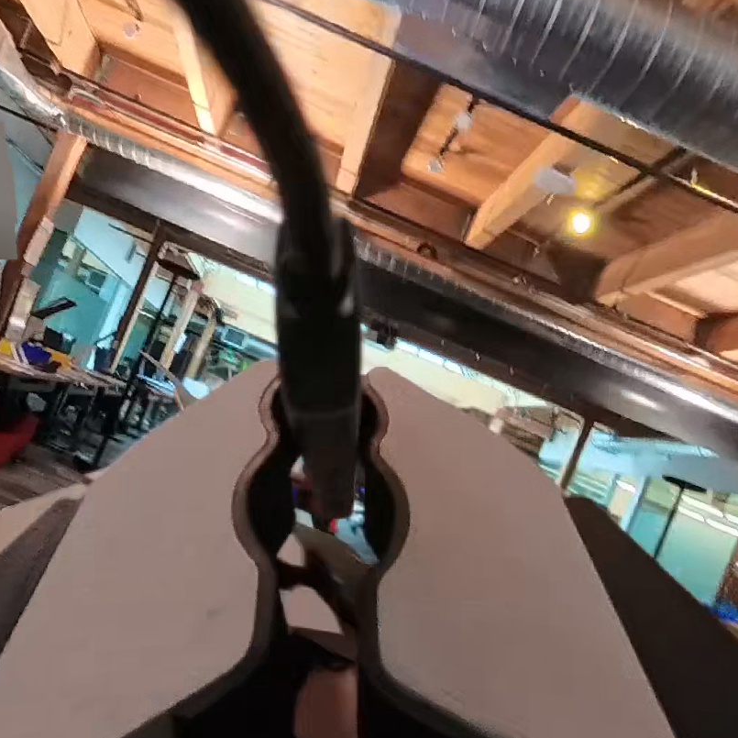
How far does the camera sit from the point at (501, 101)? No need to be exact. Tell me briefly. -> I'd estimate 371 centimetres.
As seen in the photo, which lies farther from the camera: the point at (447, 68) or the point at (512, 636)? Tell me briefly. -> The more distant is the point at (447, 68).
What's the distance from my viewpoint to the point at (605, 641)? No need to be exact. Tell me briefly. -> About 7 centimetres from the camera.
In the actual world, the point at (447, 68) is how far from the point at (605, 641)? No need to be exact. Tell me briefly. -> Roughly 314 centimetres in a straight line.
